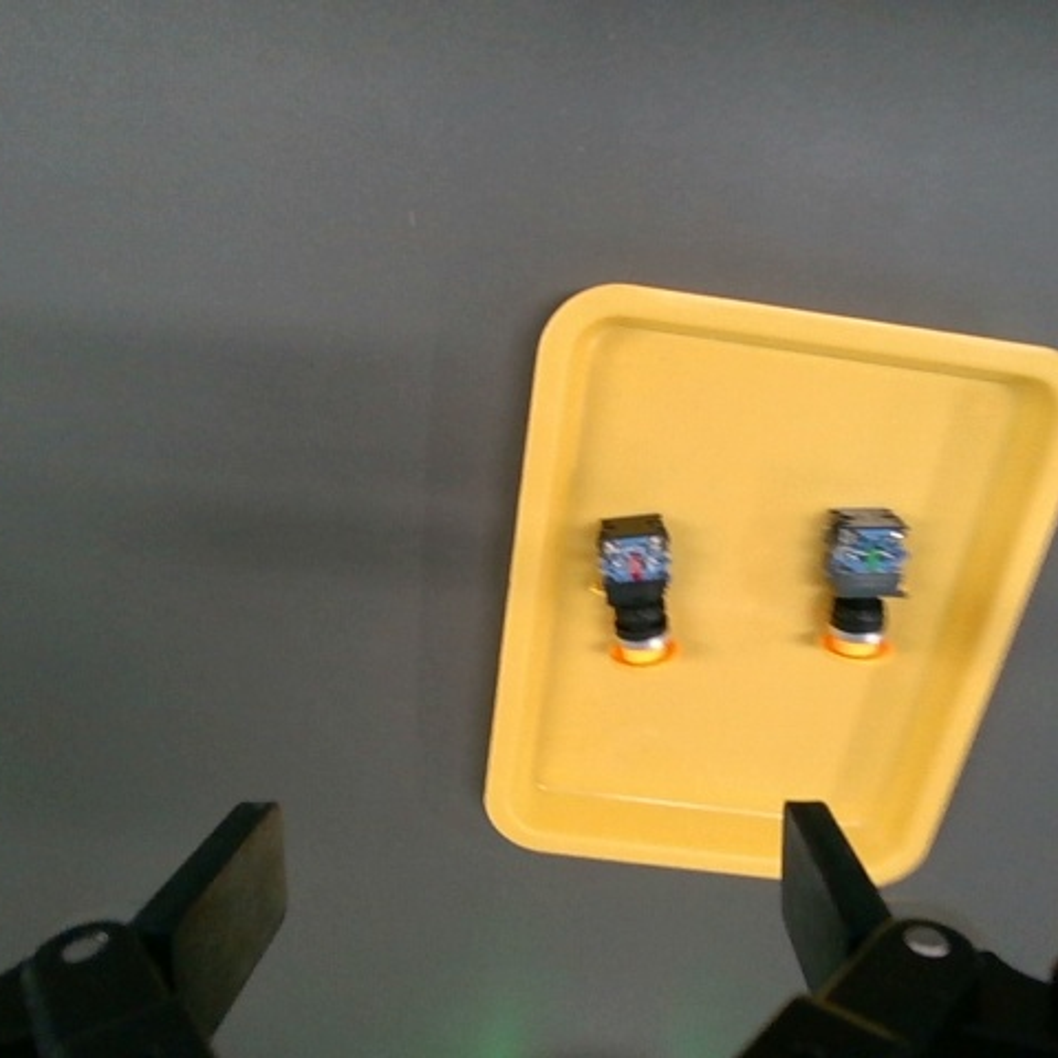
Relative to the camera, the yellow tray at x=739, y=419 sits at a depth of 43 cm.
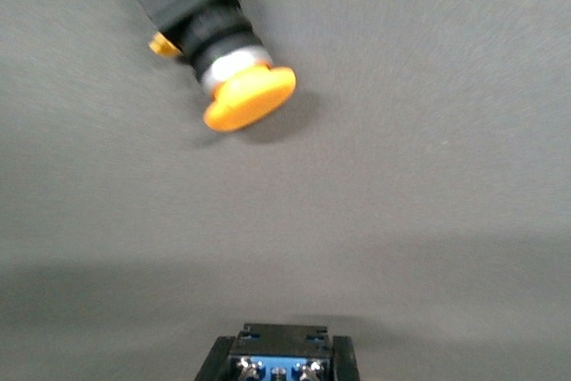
Relative to the camera, the yellow-capped button at x=252, y=93 sits at a depth of 14 cm.
